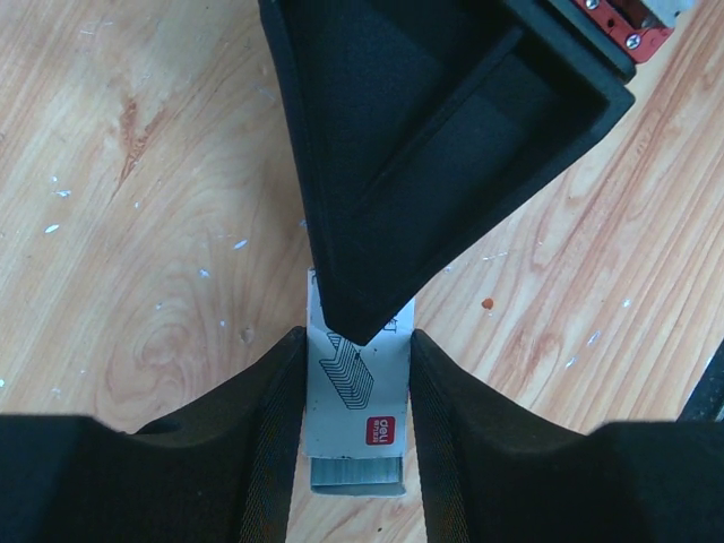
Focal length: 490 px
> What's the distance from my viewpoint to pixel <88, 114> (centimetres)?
14.1 cm.
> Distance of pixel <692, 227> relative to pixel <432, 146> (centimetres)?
12.4 cm.
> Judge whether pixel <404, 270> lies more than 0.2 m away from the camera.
No.
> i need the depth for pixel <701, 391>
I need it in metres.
0.175 m.
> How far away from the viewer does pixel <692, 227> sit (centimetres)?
16.6 cm.
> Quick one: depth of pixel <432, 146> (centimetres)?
9.4 cm.
